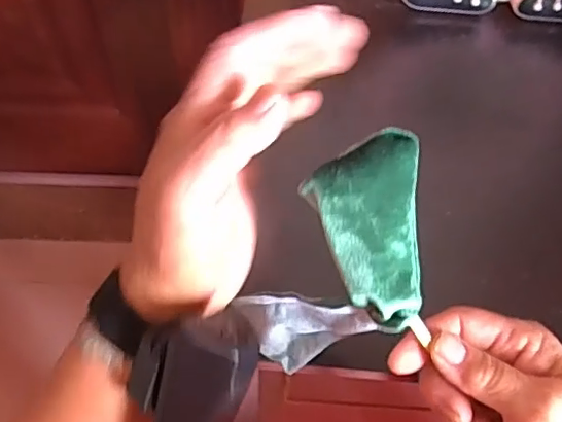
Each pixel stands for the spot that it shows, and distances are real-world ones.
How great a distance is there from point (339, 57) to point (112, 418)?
195mm

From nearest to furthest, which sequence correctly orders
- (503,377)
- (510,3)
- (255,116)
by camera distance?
(255,116), (503,377), (510,3)

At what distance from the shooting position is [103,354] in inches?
9.88

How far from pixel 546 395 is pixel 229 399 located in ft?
0.490

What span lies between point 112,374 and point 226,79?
5.31 inches

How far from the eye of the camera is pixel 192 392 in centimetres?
22.7

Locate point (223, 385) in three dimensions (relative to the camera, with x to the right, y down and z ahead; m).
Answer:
(-0.022, 0.066, 0.219)

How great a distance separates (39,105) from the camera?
1.404 meters

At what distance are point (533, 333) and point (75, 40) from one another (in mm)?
930

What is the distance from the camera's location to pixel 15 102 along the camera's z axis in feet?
4.491

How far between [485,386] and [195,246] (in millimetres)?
157

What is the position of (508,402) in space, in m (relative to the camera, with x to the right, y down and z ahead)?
(0.107, 0.090, 0.272)

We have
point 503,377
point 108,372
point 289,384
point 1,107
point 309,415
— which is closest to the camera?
point 108,372

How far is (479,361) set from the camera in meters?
0.285

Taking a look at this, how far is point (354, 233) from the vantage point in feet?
0.811

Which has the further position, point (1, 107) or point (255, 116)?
point (1, 107)

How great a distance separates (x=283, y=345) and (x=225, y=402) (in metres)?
0.148

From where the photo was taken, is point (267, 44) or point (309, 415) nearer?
point (267, 44)

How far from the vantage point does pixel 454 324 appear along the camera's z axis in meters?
0.299

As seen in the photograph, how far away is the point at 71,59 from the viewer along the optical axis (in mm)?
1027

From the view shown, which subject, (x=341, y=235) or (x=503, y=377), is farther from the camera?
(x=503, y=377)

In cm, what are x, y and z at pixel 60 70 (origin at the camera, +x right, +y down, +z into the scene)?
(-40.2, -25.6, 105.3)

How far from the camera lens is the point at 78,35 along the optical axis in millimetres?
996
